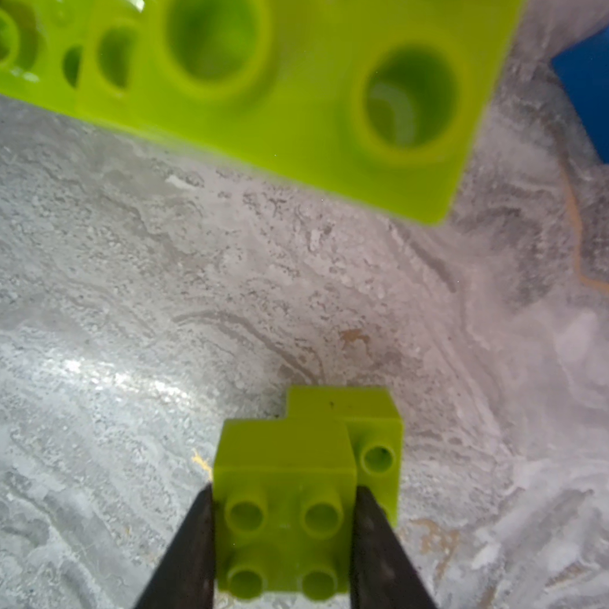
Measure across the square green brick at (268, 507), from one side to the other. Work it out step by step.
Actual size ≈ 3.0 cm
Opposite edges: (215, 507), (353, 509)
Size in pixels = sqrt((353 - 215)^2 + (509 - 507)^2) = 138 px
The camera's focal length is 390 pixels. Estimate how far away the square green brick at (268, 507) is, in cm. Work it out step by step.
Depth = focal length * actual size / size in pixels = 390 * 3.0 / 138 = 8.5 cm
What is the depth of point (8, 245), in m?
0.118
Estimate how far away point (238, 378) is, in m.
0.124
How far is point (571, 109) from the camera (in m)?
0.106
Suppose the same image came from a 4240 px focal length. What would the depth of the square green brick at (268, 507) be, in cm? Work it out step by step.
Depth = focal length * actual size / size in pixels = 4240 * 3.0 / 138 = 92.2 cm
